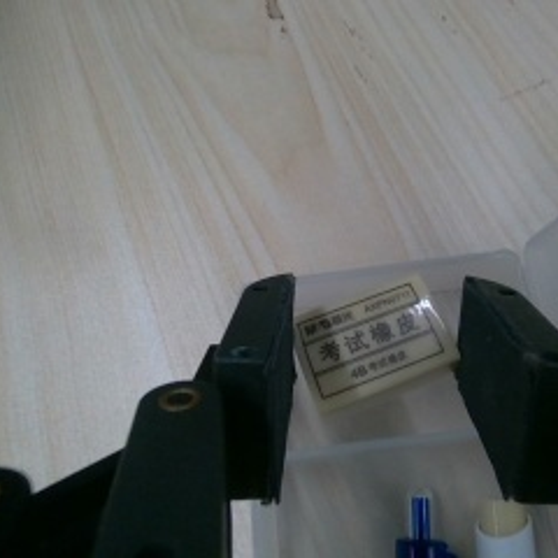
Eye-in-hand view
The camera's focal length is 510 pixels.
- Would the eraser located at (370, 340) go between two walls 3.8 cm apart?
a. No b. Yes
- b
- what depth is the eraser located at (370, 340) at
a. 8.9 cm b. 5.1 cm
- a
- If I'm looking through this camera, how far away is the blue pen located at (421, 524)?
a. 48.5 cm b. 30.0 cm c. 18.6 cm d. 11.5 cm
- d
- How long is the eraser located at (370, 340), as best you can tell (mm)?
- 26 mm
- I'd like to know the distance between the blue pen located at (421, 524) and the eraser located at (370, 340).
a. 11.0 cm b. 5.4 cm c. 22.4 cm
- b
